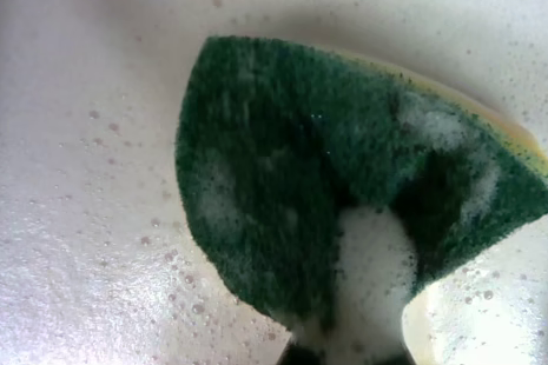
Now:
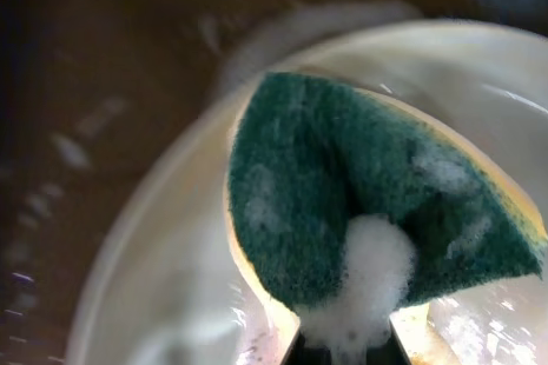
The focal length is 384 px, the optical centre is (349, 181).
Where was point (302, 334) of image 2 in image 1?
on the gripper
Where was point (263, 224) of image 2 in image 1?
moved
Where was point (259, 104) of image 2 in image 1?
moved
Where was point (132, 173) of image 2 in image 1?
out of view
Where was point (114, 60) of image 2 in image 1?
out of view
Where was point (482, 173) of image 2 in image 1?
moved
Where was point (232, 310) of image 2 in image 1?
out of view
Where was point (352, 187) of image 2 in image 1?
moved
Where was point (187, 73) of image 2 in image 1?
out of view
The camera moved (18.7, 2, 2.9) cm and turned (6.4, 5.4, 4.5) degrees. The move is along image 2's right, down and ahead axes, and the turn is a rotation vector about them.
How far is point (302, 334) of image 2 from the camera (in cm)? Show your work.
Match in image 1: it moves with the camera, so can't triangulate
Depth ≈ 7.4 cm
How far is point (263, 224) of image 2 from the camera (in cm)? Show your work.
Match in image 1: it moved, so can't triangulate
Depth ≈ 8.3 cm
